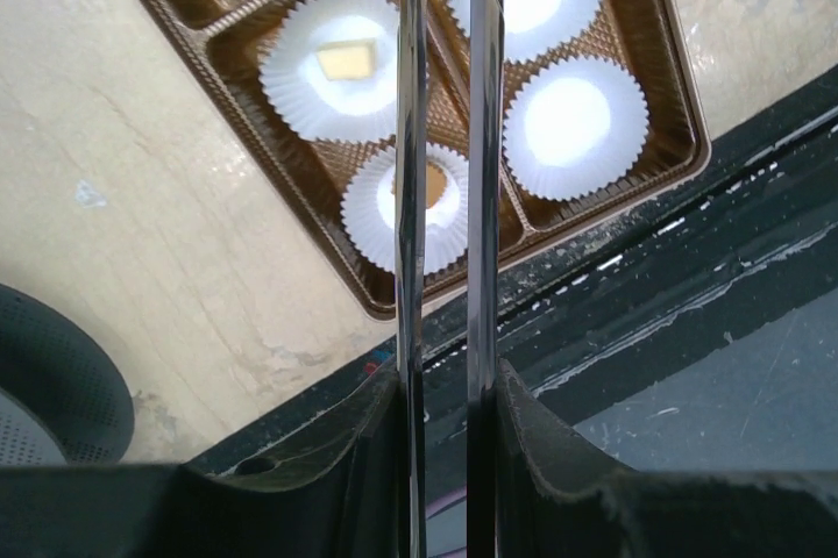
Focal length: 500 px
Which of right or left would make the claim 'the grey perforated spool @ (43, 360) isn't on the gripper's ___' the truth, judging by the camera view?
right
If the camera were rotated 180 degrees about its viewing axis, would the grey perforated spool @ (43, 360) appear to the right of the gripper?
yes
